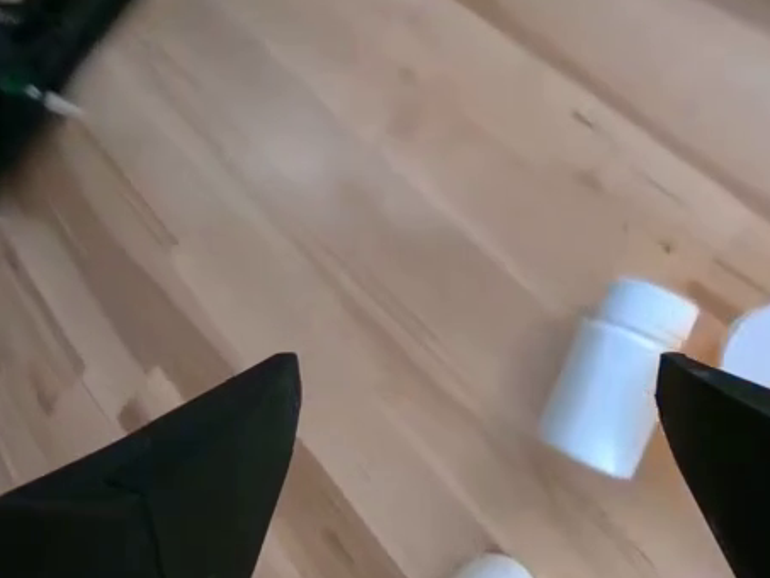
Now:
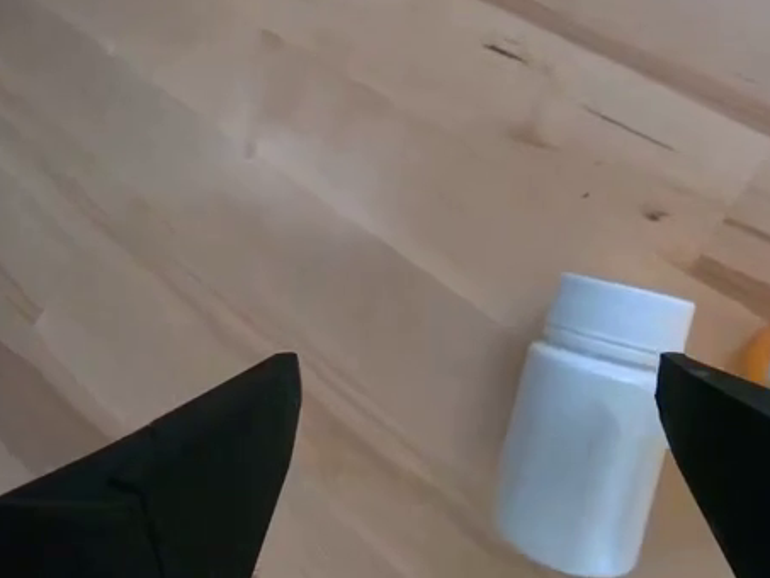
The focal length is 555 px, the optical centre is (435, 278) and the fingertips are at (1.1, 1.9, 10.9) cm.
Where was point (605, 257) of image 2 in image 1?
[631, 271]
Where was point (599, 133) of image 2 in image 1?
[639, 187]
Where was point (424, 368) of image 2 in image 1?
[485, 329]
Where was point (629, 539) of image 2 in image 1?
[632, 457]
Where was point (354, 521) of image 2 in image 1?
[411, 434]
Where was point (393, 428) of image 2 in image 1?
[454, 370]
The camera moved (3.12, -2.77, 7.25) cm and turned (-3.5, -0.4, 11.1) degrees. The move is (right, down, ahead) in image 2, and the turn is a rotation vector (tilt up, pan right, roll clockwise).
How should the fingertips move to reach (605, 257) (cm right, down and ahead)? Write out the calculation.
Match in image 1: (631, 271)
Lens distortion: small
With the camera's turn undone = (631, 271) rotated by (3.5, 0.4, -11.1) degrees = (628, 199)
Disparity in y = 199 - 257 = -58 px
Pixels from centre = 199 - 278 = -79 px
Depth = (focal length * move down - pixels from centre * move ahead) / disparity = (555 * (-2.77) - (-79) * 7.25) / (-58) = (-1537.35 - (-572.75)) / (-58) = -964.6 / (-58) = 16.6 cm
Right of the camera = (x - centre x) * depth / focal length = (605 - 435) * 16.6 / 555 = 5.1 cm
Down from the camera = (y - centre y) * depth / focal length = (257 - 278) * 16.6 / 555 = -0.6 cm
From the fingertips = (right, down, depth) - fingertips = (5.1, -0.6, 16.6) - (1.1, 1.9, 10.9) = (4.0, -2.5, 5.7) cm
If I closed now, would that point be between the fingertips? no
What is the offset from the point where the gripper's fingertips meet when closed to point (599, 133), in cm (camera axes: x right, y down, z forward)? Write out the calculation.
Match in image 1: (639, 187)
Lens distortion: small
With the camera's turn undone = (639, 187) rotated by (3.5, 0.4, -11.1) degrees = (621, 113)
Disparity in x = 621 - 599 = 22 px
Pixels from centre = 621 - 435 = 186 px
Depth = (focal length * move right - pixels from centre * move ahead) / disparity = (555 * 3.12 - 186 * 7.25) / 22 = (1731.6 - 1348.5) / 22 = 383.1 / 22 = 17.4 cm
Right of the camera = (x - centre x) * depth / focal length = (599 - 435) * 17.4 / 555 = 5.1 cm
Down from the camera = (y - centre y) * depth / focal length = (133 - 278) * 17.4 / 555 = -4.5 cm
From the fingertips = (right, down, depth) - fingertips = (5.1, -4.5, 17.4) - (1.1, 1.9, 10.9) = (4.0, -6.4, 6.5) cm
If I closed now, would that point be between the fingertips? no
